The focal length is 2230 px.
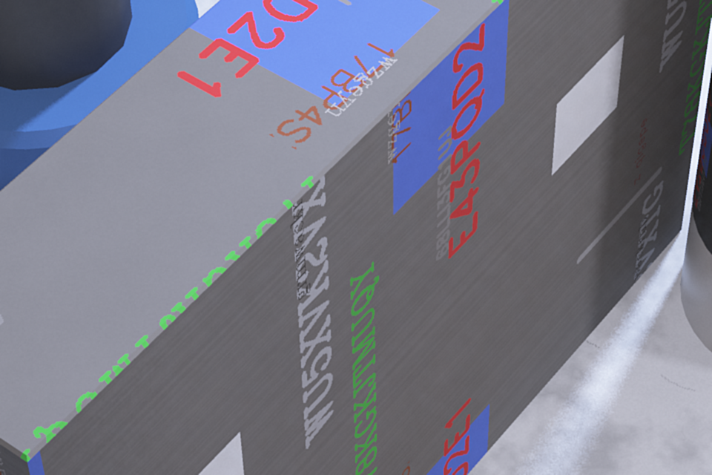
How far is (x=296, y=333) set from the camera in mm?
517

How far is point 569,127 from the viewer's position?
600 millimetres

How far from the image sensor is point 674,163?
687mm

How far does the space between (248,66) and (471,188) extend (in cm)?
7.9

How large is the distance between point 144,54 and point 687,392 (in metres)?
0.21

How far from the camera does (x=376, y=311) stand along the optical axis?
0.55 metres

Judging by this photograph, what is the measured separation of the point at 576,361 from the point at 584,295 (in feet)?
0.09

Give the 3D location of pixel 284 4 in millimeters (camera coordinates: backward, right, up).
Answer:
(-526, -17, 55)

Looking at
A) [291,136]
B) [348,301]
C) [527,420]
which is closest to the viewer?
[291,136]

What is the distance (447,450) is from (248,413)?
13.5 cm

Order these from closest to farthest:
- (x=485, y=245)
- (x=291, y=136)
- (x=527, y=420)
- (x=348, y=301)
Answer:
1. (x=291, y=136)
2. (x=348, y=301)
3. (x=485, y=245)
4. (x=527, y=420)

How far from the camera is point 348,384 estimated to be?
557 mm

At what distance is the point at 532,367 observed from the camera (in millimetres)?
666

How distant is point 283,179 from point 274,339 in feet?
0.14

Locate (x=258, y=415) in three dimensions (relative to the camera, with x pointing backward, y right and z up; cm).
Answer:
(-52.1, -2.3, -4.2)

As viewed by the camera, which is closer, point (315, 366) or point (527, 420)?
point (315, 366)

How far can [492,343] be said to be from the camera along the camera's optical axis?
0.63 metres

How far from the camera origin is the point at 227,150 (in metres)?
0.49

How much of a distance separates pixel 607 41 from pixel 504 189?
0.164 feet

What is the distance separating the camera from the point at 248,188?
1.599ft

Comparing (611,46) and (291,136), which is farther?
(611,46)

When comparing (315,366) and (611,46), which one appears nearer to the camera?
(315,366)

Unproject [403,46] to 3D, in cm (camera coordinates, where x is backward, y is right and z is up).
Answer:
(-51.6, 1.1, 4.4)
